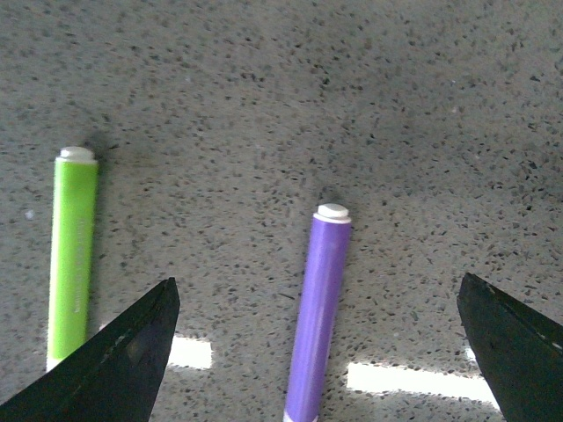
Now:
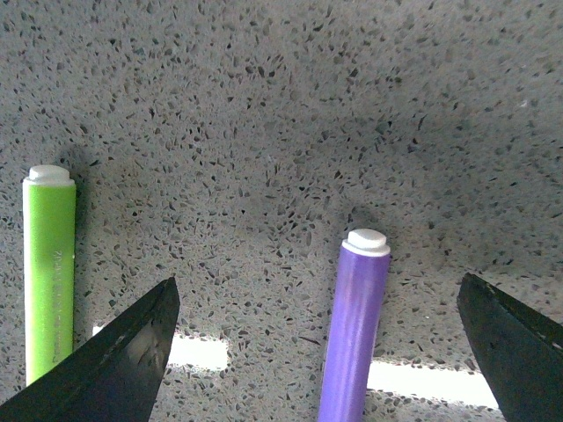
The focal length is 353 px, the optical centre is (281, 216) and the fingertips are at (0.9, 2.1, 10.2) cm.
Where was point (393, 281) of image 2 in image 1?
[354, 248]
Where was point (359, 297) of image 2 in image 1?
[326, 257]
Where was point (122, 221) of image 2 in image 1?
[135, 196]
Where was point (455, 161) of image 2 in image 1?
[402, 152]
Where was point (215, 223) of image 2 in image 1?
[212, 198]
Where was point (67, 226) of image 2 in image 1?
[89, 198]
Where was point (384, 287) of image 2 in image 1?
[347, 251]
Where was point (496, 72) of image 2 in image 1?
[433, 85]
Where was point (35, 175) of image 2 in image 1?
[66, 154]
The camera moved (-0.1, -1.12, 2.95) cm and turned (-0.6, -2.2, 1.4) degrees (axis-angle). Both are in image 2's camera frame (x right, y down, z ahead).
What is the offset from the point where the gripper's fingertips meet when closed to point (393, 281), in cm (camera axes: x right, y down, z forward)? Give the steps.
Same point in image 1: (354, 248)
Lens distortion: small
With the camera's turn undone = (354, 248) rotated by (0.6, 2.2, -1.4) degrees = (369, 243)
Parallax in y = 243 - 281 = -38 px
Pixels from centre = 243 - 216 = 27 px
Depth = (focal length * move down - pixels from centre * move ahead) / parallax = (353 * (-1.12) - 27 * 2.95) / (-38) = (-395.36 - 79.65) / (-38) = -475.01 / (-38) = 12.5 cm
Right of the camera = (x - centre x) * depth / focal length = (393 - 281) * 12.5 / 353 = 4.0 cm
Down from the camera = (y - centre y) * depth / focal length = (281 - 216) * 12.5 / 353 = 2.3 cm
From the fingertips = (right, down, depth) - fingertips = (4.0, 2.3, 12.5) - (0.9, 2.1, 10.2) = (3.1, 0.2, 2.3) cm
Is that point where the fingertips would close? no
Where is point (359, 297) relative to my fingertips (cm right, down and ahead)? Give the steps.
Same point in image 1: (326, 257)
Lens distortion: small
With the camera's turn undone = (326, 257) rotated by (0.6, 2.2, -1.4) degrees = (341, 252)
Parallax in y = 252 - 297 = -45 px
Pixels from centre = 252 - 216 = 36 px
Depth = (focal length * move down - pixels from centre * move ahead) / parallax = (353 * (-1.12) - 36 * 2.95) / (-45) = (-395.36 - 106.2) / (-45) = -501.56 / (-45) = 11.1 cm
Right of the camera = (x - centre x) * depth / focal length = (359 - 281) * 11.1 / 353 = 2.5 cm
Down from the camera = (y - centre y) * depth / focal length = (297 - 216) * 11.1 / 353 = 2.5 cm
From the fingertips = (right, down, depth) - fingertips = (2.5, 2.5, 11.1) - (0.9, 2.1, 10.2) = (1.6, 0.4, 0.9) cm
Is that point where the fingertips would close? maybe
